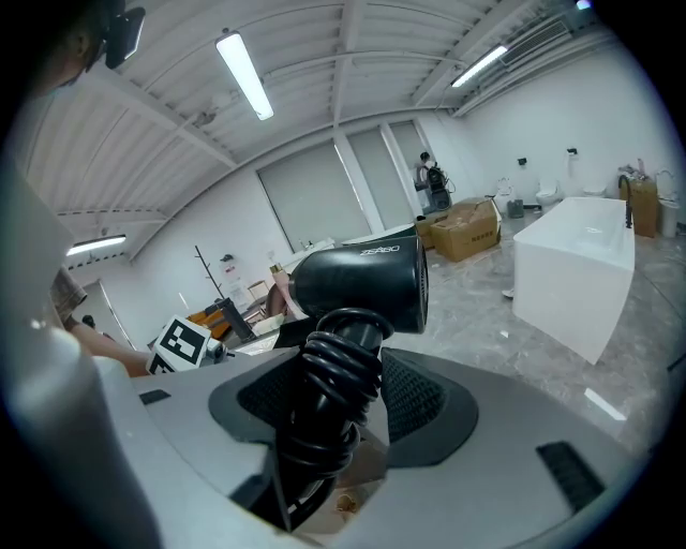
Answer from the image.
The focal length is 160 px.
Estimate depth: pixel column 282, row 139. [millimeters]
2311 millimeters, roughly.
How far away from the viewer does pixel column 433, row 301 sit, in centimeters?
Roughly 145.6 centimeters from the viewpoint.
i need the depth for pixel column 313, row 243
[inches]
That's 121.3 inches.
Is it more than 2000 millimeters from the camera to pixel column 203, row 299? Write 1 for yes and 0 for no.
1
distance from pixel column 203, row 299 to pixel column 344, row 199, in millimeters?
approx 3659 millimeters
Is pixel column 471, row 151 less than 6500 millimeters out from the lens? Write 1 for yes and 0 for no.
1
